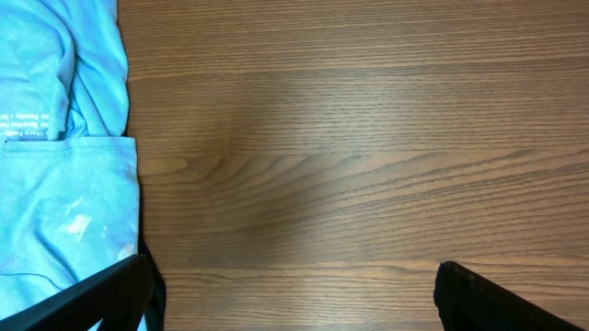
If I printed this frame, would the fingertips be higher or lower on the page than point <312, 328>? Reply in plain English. In the frame, the fingertips appear higher than point <312, 328>.
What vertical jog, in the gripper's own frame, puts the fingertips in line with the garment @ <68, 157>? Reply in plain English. The gripper should go 4.8 cm down.
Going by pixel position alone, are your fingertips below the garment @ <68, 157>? Yes.
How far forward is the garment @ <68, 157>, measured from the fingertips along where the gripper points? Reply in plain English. 19.3 cm more.
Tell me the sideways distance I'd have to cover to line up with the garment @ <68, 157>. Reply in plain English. About 22.3 cm left.
